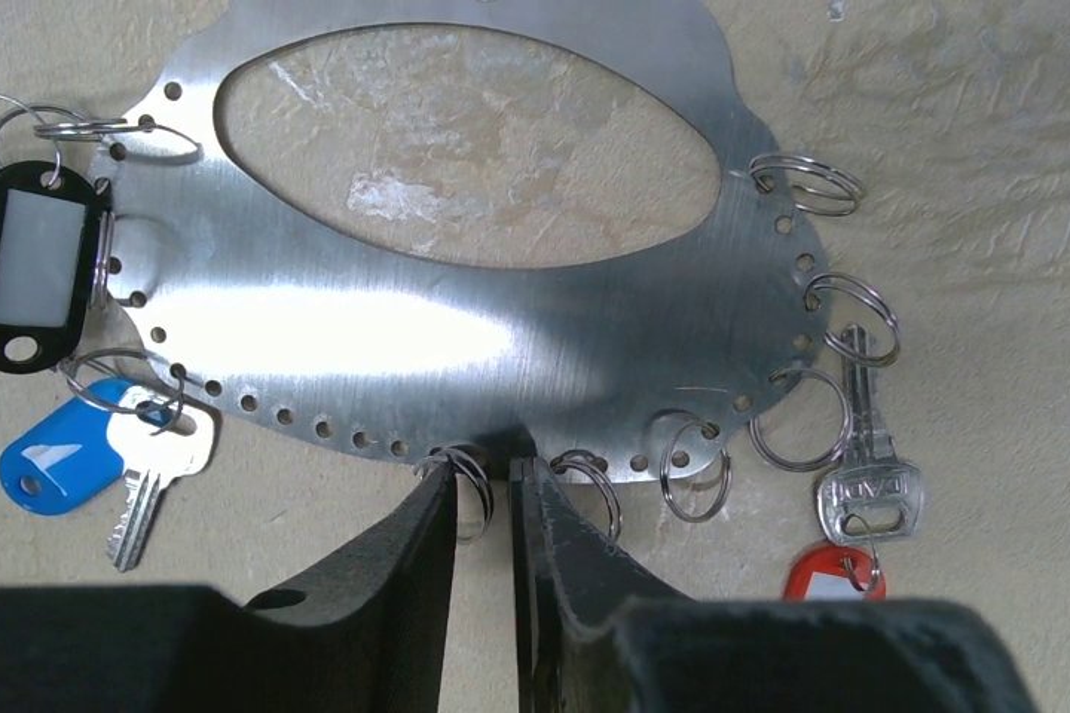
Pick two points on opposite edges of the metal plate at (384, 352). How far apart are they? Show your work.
True span ≈ 16.5 cm
Opposite edges: (113, 240), (818, 240)
Span in pixels = 818 − 113 = 705 px
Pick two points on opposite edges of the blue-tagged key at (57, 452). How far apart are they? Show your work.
True span ≈ 2.3 cm
Opposite edges: (37, 425), (91, 498)
Span in pixels = √((91 − 37)² + (498 − 425)²) = 91 px
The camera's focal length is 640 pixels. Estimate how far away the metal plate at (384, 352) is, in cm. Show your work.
Distance = focal length × true span / span in pixels = 640 × 16.5 / 705 = 15.0 cm
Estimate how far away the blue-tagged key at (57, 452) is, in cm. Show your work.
Distance = focal length × true span / span in pixels = 640 × 2.3 / 91 = 16.2 cm
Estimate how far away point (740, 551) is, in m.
0.156
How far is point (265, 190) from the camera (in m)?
0.149
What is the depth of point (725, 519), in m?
0.155
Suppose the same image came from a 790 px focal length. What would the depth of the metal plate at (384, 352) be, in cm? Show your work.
Distance = focal length × true span / span in pixels = 790 × 16.5 / 705 = 18.5 cm
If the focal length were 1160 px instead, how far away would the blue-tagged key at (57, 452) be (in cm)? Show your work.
Distance = focal length × true span / span in pixels = 1160 × 2.3 / 91 = 29.3 cm
